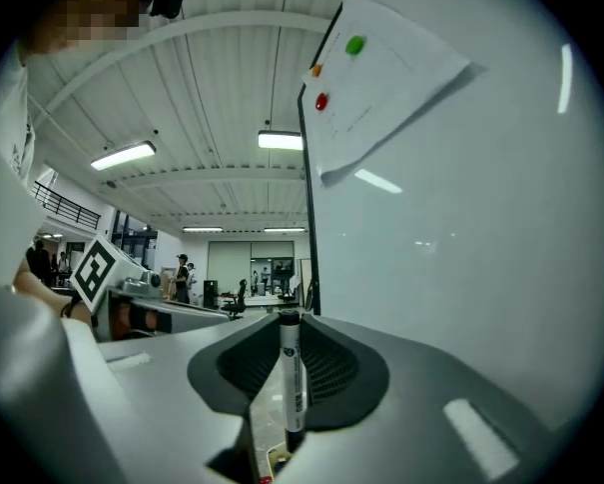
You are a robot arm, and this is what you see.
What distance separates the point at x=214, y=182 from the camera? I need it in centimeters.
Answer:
234.7cm
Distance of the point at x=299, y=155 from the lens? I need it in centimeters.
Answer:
200.6cm
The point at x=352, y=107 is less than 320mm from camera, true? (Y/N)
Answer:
Y
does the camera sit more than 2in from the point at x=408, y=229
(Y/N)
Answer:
Y
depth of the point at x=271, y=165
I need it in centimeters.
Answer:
215.8cm
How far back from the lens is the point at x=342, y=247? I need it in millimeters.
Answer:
170mm
